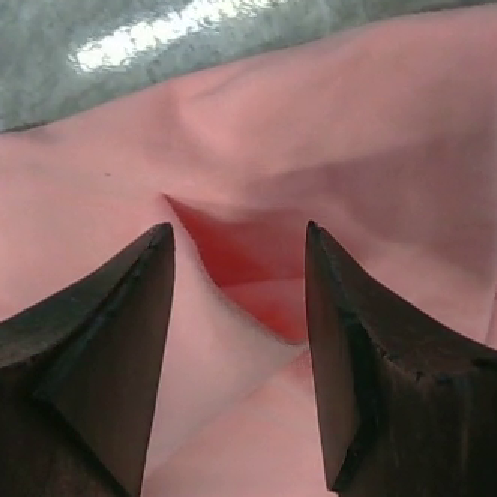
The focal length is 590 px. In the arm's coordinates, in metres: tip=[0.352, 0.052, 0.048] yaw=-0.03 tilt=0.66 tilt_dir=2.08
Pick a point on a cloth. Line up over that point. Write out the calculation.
Cloth: pixel (442, 138)
Going straight down, the gripper lands at: (273, 204)
Gap right in the picture ~ 0.045 m
Gap up in the picture ~ 0.024 m
Picture right, in the arm's axes = (cos(yaw), sin(yaw)) = (cos(-0.03), sin(-0.03)) = (1.000, -0.030)
Picture up, in the arm's axes = (-sin(yaw), cos(yaw)) = (0.030, 1.000)
Move = gap right * picture right + gap up * picture up = 0.045 * (1.000, -0.030) + 0.024 * (0.030, 1.000) = (0.046, 0.023) m
New position = tip + move = (0.352, 0.052) + (0.046, 0.023) = (0.398, 0.075) m
Distance to move = sqrt(0.046**2 + 0.023**2) = 0.051 m
Lined up already (within 0.02 m)? 0.051 >= 0.02, so no
